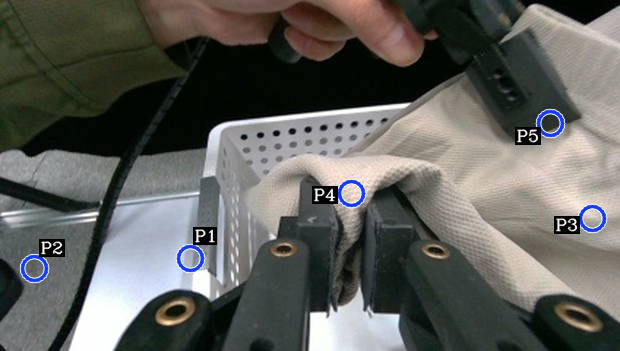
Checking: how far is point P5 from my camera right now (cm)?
9.6 cm.
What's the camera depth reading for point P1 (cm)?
Its depth is about 28.9 cm.
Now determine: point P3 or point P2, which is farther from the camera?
The farther one is point P2.
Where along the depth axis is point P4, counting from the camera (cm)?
About 8.3 cm from the camera.
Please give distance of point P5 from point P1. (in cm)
28.0 cm
